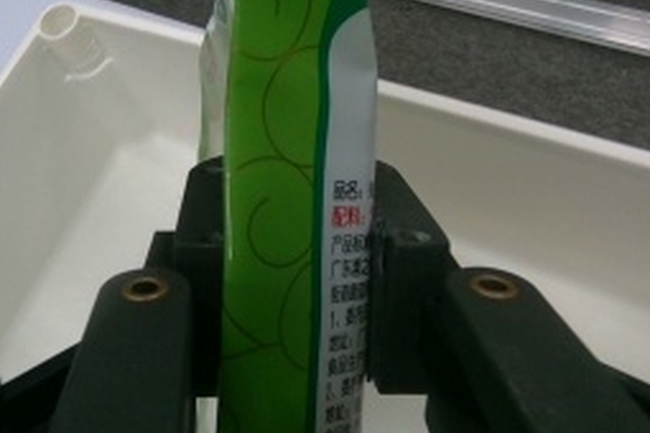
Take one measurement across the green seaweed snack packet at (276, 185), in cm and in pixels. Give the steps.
Physical span ≈ 2.0 cm
Edge pixels: (225, 185), (370, 185)
Span in pixels = 370 - 225 = 145 px
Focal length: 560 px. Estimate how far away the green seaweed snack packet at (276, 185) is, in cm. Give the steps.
Distance = focal length * physical span / span in pixels = 560 * 2.0 / 145 = 7.7 cm
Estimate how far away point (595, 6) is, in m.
1.010
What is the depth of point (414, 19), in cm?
110.2
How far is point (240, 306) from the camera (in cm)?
7.7
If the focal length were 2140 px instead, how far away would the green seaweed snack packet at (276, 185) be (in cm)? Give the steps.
Distance = focal length * physical span / span in pixels = 2140 * 2.0 / 145 = 29.5 cm
